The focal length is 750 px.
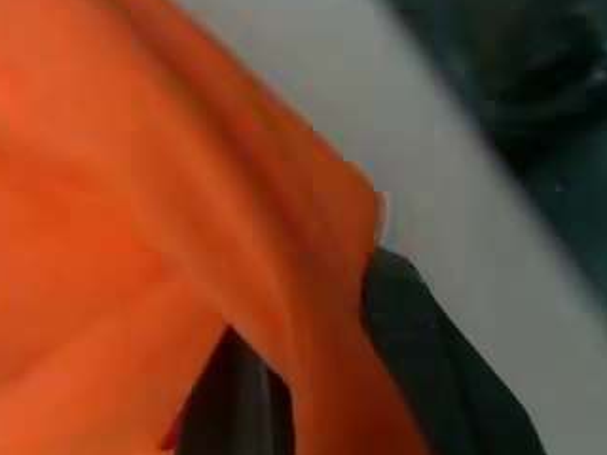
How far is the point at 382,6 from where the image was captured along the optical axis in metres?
0.195

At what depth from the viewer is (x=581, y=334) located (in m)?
0.162

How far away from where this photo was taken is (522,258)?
170 millimetres

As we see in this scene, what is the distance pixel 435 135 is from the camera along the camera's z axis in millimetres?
183

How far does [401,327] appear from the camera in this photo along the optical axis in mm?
71

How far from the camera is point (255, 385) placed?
66 mm

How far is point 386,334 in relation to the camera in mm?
70

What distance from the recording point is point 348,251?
0.245 feet
